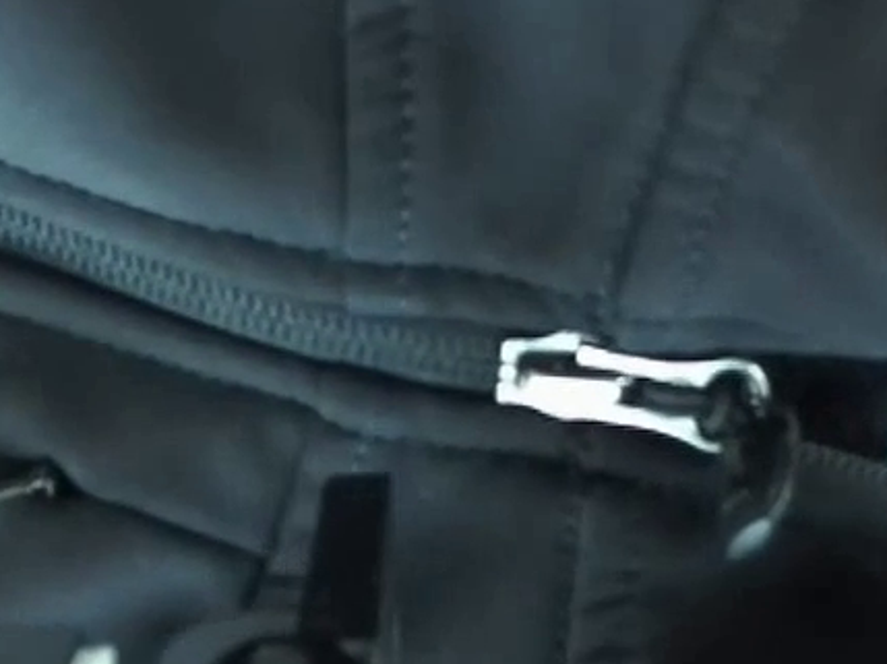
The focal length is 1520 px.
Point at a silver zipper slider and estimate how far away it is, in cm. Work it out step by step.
Pixel: (691, 402)
Endpoints: (501, 369), (765, 412)
Apparent span = √((765 − 501)² + (412 − 369)²) = 267 px
Real span ≈ 3.1 cm
Distance = focal length × real span ÷ apparent span = 1520 × 3.1 ÷ 267 = 17.6 cm
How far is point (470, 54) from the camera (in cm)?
16.0
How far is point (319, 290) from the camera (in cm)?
17.4
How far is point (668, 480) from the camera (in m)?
0.18
